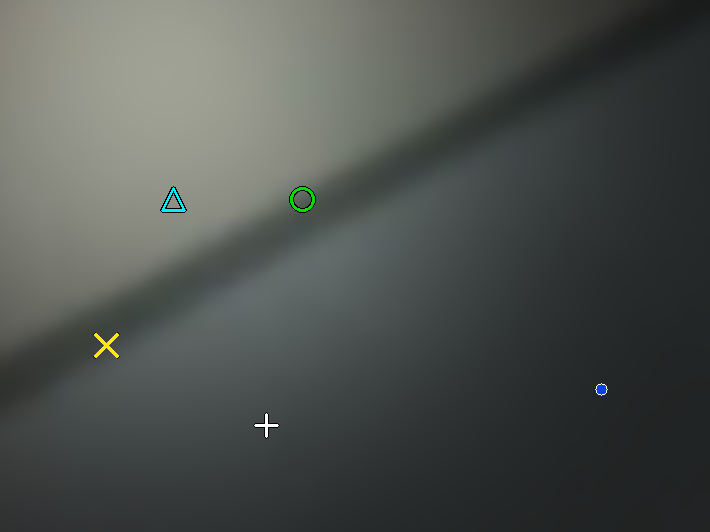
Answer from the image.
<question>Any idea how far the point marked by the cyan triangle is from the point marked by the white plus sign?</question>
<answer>Around 84 mm</answer>
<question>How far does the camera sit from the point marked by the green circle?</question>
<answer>Around 463 mm</answer>
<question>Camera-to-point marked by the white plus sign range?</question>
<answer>Around 414 mm</answer>
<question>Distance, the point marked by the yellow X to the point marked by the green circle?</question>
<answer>Around 81 mm</answer>
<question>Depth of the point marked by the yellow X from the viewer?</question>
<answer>Around 422 mm</answer>
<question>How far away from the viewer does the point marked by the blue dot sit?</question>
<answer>Around 437 mm</answer>
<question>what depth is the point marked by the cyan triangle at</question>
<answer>Around 458 mm</answer>
